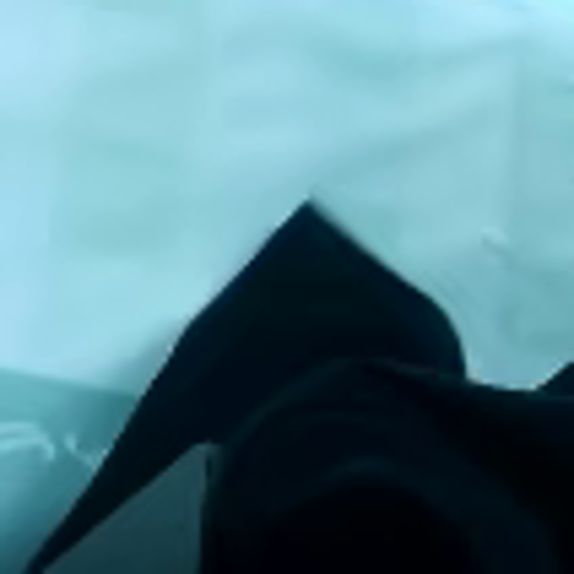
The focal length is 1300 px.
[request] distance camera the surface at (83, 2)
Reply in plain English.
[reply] The surface at (83, 2) lies at roughly 16.0 inches from the camera.
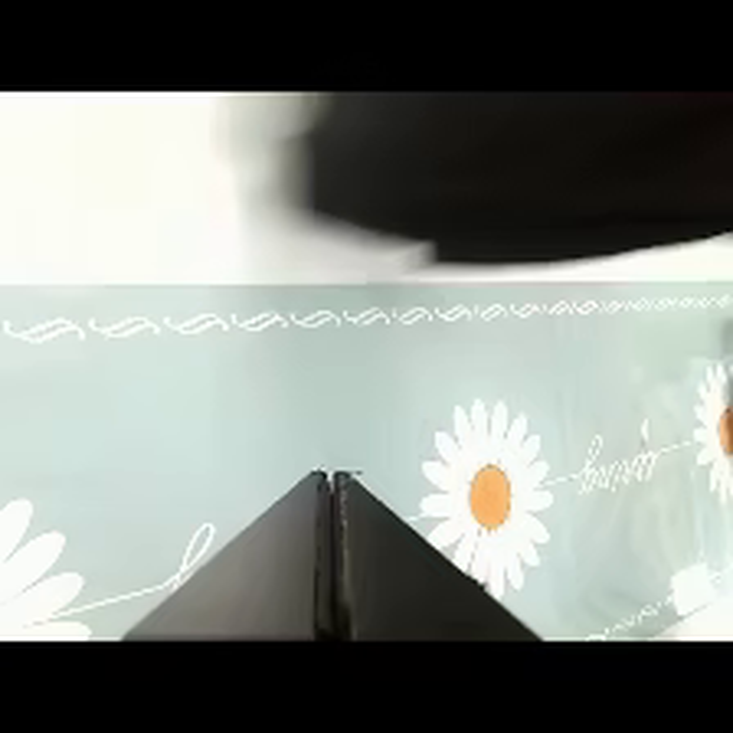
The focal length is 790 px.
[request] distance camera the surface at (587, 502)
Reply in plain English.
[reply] The surface at (587, 502) lies at roughly 21.2 inches from the camera.
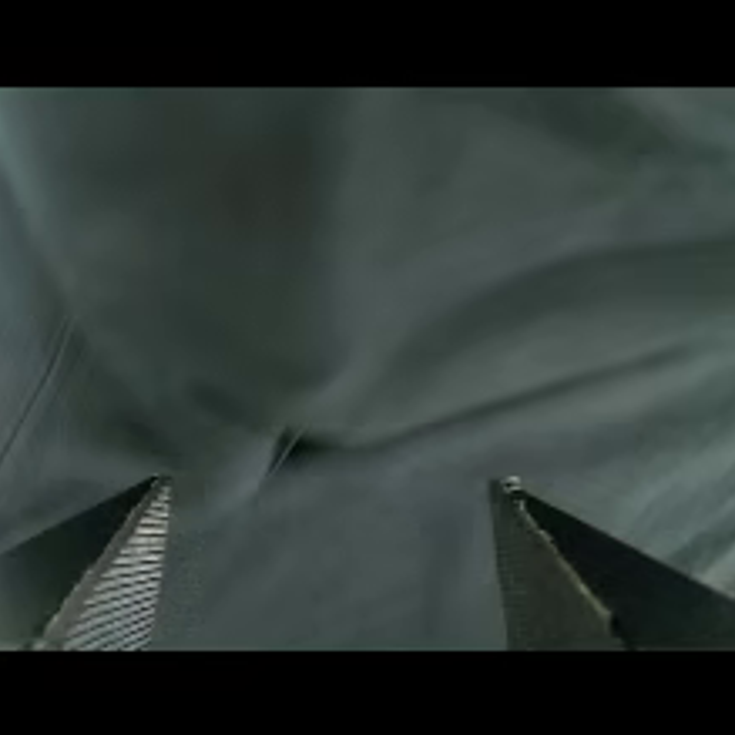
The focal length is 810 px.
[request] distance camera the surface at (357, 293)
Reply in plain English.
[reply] The surface at (357, 293) lies at roughly 8.7 inches from the camera.
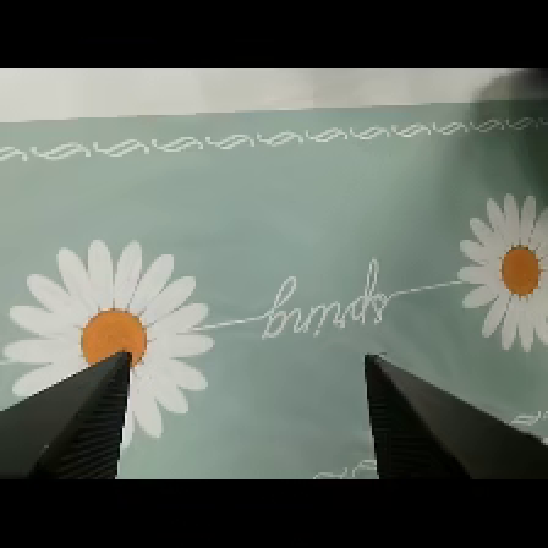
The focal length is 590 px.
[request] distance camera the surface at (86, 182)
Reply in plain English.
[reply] The surface at (86, 182) lies at roughly 13.4 inches from the camera.
